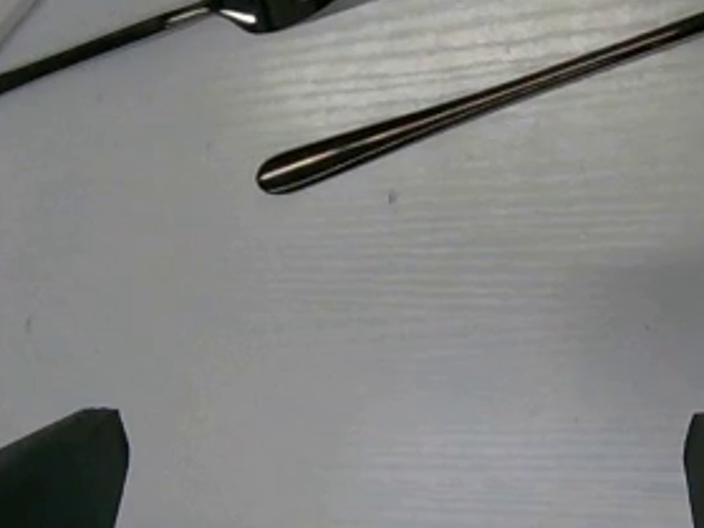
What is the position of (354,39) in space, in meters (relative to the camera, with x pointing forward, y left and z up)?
(0.264, -0.001, 0.059)

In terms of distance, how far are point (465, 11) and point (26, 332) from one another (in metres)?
0.189

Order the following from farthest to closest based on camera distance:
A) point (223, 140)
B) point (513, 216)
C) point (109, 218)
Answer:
point (109, 218)
point (223, 140)
point (513, 216)

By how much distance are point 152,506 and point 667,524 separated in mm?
172

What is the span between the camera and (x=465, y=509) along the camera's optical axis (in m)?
0.277

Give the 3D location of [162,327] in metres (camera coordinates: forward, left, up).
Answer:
(0.316, 0.059, -0.020)

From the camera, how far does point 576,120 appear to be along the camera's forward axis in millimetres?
240

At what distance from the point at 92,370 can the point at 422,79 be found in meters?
0.153

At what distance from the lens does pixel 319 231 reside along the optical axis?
281 millimetres

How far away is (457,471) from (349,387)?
0.129 ft

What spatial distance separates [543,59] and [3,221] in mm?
192

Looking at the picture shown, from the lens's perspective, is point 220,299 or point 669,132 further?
point 220,299

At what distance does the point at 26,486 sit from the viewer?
119 mm

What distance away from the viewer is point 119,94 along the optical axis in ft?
0.999

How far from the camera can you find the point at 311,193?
0.280m

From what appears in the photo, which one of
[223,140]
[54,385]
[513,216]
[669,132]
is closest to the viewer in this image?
[669,132]

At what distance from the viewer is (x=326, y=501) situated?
0.984 ft

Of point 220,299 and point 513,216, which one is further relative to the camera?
point 220,299

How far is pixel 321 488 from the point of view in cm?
29.9

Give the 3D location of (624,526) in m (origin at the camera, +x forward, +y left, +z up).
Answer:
(0.255, -0.072, -0.070)

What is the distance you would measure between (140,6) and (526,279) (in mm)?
137

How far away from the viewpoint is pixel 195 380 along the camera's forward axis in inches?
12.35

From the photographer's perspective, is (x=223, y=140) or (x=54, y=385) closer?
(x=223, y=140)
